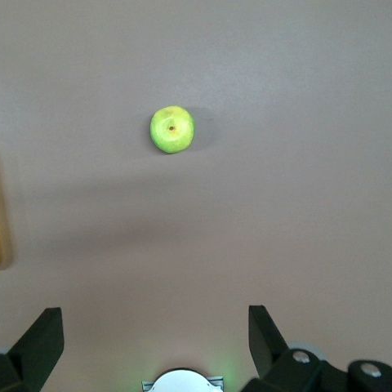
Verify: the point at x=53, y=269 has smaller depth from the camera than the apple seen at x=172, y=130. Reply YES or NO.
NO.
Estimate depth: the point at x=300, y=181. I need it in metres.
0.628 metres.
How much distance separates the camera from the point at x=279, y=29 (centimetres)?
56.4 centimetres.
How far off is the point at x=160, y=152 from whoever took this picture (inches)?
23.8 inches.
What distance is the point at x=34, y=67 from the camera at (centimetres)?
55.8 centimetres.
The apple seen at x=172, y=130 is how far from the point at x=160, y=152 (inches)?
3.3 inches.
